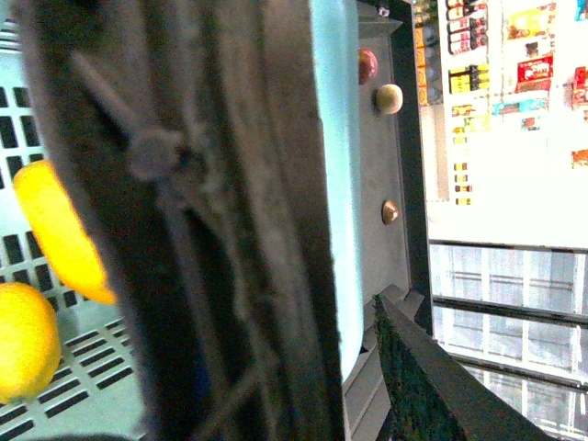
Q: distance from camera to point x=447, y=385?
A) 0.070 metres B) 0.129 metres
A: A)
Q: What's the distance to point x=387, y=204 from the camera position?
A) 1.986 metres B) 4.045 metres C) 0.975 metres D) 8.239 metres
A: C)
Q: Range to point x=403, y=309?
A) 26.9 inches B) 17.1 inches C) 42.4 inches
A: C)
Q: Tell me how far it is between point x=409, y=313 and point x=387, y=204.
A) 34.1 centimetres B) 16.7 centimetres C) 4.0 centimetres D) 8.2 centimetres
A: A)
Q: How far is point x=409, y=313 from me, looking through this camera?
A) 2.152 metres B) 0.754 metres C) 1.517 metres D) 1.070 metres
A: D)
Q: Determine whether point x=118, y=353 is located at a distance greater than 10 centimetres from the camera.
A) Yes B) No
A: A)
